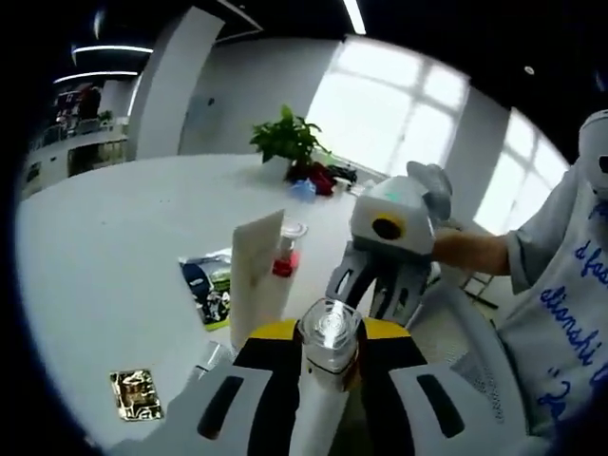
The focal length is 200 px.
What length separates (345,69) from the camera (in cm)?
183.1

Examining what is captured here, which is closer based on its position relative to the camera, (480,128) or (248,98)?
(480,128)

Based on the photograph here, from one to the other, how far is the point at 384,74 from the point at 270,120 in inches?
60.29

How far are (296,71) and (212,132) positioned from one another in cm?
148.9

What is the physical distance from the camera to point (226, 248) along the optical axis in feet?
1.24

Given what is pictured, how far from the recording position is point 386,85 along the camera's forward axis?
180.4 centimetres

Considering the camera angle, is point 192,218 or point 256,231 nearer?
point 256,231

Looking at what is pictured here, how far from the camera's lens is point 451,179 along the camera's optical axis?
6.397 ft

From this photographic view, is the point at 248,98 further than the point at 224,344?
Yes

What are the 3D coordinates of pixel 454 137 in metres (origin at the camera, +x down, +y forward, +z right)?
(-1.132, 1.789, 1.516)

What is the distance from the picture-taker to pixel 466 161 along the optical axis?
183.4cm

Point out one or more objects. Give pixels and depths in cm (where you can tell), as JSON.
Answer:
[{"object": "white table", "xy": [105, 246]}, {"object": "small red-based bottle", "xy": [284, 252], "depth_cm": 18.8}, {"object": "gold sachet", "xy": [132, 395]}, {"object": "potted plant", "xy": [284, 142], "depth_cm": 84.7}, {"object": "printed sachet", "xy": [204, 289], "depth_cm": 26.4}, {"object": "white tube", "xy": [256, 275], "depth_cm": 14.1}]

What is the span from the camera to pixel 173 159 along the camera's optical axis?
0.79 m

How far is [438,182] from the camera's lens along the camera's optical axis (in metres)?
0.14

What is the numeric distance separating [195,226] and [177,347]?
30.1 centimetres

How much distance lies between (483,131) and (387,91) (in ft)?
4.23

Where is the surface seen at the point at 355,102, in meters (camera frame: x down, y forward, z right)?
(-1.530, 1.952, 0.362)

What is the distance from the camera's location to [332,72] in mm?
1874
